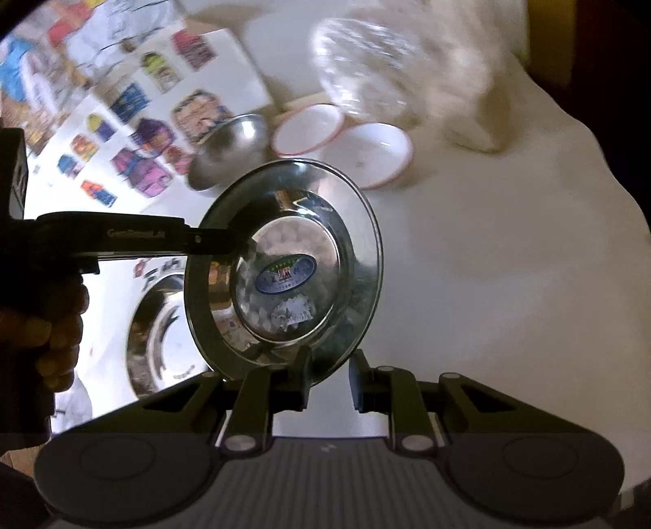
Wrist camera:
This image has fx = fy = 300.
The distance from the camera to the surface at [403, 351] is 226 millimetres.
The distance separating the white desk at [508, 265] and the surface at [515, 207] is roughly 56 millimetres.
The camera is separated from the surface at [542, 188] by 216 millimetres.
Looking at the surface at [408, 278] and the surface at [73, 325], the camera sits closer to the surface at [73, 325].
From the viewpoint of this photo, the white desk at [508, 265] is 212 millimetres away.
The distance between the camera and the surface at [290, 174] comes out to 169 millimetres.
